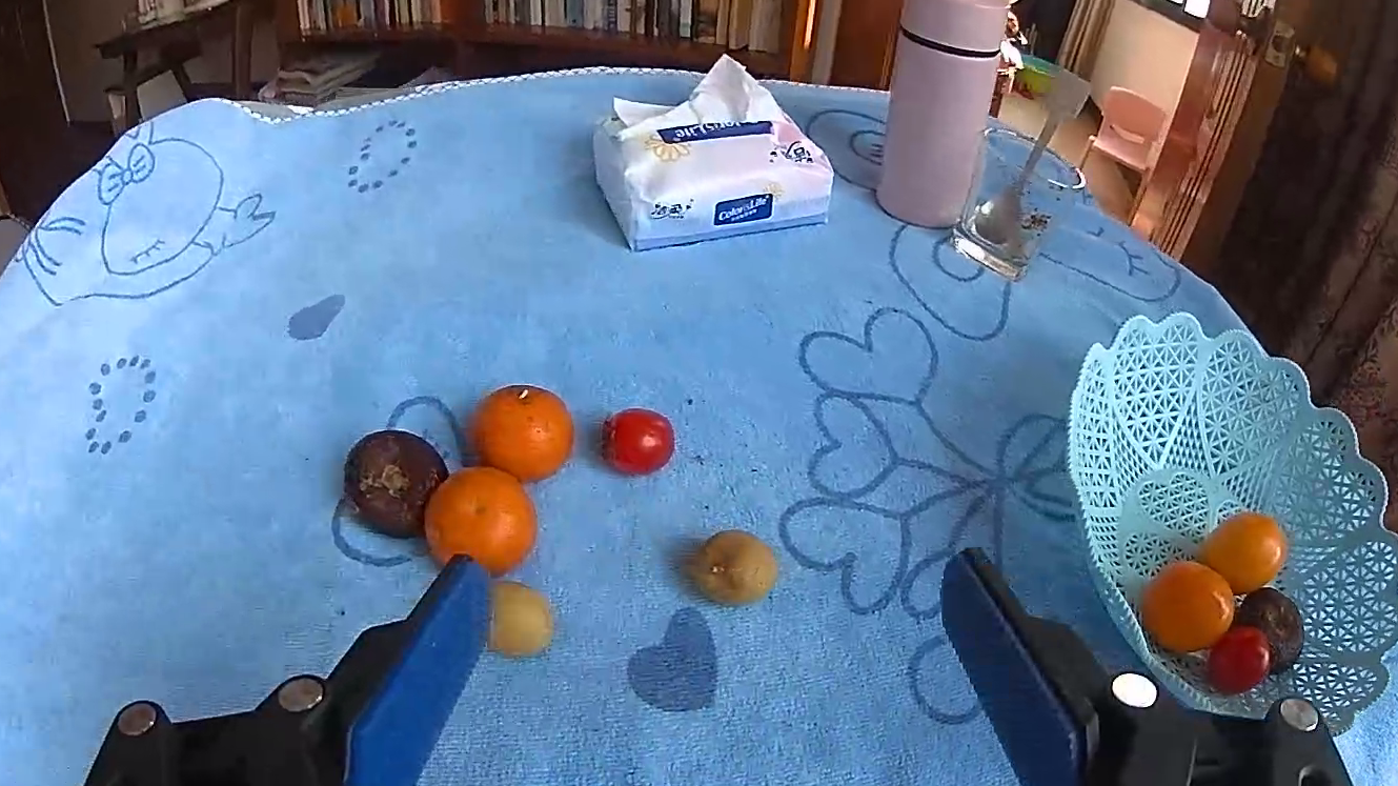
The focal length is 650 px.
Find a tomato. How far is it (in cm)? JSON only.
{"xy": [636, 439], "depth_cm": 24.3}
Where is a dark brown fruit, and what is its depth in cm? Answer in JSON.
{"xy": [391, 479], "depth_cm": 21.4}
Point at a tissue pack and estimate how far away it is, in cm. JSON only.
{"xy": [711, 174], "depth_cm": 34.3}
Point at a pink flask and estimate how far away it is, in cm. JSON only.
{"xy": [938, 100], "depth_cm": 34.5}
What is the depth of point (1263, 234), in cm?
77.6
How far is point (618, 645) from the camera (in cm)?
20.4
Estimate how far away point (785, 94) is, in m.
0.480
